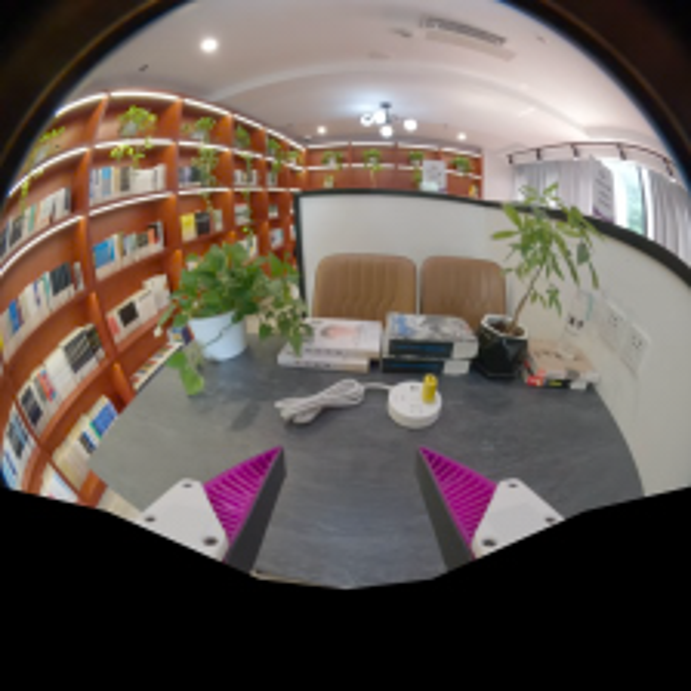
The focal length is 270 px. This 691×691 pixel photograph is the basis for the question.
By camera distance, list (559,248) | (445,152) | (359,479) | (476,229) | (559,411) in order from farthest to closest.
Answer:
(445,152) → (476,229) → (559,248) → (559,411) → (359,479)

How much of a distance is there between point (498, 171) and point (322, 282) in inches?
173.09

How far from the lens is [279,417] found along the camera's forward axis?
0.48 meters

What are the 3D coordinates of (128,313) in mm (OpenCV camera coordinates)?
(-1439, -208, 1327)

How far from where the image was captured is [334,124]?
9.777ft

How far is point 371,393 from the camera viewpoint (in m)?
0.54

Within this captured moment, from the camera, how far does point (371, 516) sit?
0.31 meters

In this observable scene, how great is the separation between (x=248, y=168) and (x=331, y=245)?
1.95 metres

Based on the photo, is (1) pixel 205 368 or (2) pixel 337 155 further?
(2) pixel 337 155

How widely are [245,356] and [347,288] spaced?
0.55 m

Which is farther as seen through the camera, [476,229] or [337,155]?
[337,155]

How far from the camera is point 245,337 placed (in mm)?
698

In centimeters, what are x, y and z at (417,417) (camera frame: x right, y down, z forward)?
(12.3, 12.5, 43.9)

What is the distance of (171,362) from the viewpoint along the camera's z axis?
0.53 m

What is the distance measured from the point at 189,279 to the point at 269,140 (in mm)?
3494

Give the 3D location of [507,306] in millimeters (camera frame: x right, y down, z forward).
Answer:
(790, -185, 1145)

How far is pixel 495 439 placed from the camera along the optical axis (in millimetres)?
411

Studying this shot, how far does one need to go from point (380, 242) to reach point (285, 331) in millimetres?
1118

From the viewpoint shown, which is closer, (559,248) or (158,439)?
(158,439)

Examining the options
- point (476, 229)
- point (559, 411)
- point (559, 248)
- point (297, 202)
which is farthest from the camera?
point (297, 202)

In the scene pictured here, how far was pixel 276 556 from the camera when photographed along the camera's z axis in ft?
0.83

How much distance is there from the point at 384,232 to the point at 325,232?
0.35 m

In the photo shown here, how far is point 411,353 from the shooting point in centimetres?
57.2
